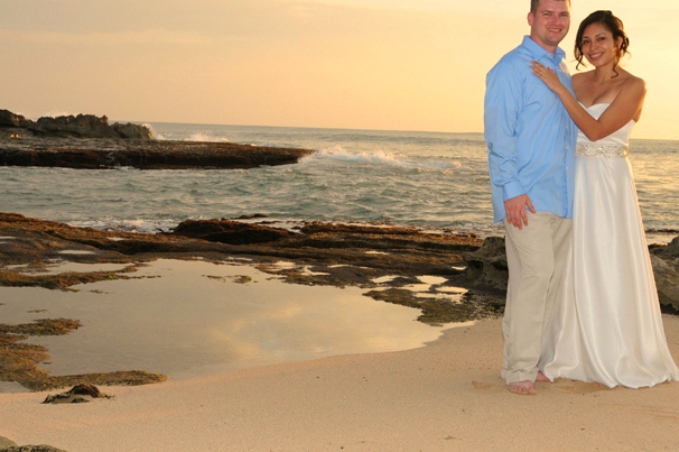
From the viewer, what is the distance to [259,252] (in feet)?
33.8

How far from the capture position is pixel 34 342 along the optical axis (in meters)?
5.58

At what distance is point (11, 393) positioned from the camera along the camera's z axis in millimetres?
4458

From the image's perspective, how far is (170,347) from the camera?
5.52 m

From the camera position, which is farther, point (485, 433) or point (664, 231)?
point (664, 231)

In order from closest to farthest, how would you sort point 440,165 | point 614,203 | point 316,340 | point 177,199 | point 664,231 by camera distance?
point 614,203
point 316,340
point 664,231
point 177,199
point 440,165

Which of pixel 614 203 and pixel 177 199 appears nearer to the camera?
pixel 614 203

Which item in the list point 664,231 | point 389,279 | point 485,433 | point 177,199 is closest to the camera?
point 485,433

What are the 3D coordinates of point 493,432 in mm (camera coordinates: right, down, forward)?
(655, 874, 3462)

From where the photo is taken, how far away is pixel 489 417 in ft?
12.1

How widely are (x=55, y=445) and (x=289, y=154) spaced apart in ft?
111

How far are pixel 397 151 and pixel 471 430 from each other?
2015 inches

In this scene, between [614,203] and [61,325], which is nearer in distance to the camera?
[614,203]

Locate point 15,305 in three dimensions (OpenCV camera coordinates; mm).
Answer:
(-2628, 641, 6749)

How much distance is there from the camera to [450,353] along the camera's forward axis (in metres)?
5.09

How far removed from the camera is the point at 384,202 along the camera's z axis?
2024 centimetres

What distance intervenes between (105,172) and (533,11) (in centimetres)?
2524

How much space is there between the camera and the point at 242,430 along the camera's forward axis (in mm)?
3553

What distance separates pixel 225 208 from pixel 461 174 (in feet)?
47.7

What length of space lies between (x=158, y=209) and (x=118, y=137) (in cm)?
2689

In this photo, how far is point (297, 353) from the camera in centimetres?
537

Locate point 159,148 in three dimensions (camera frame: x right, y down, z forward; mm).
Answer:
(-7907, -3416, 36057)

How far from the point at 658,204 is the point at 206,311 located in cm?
1799
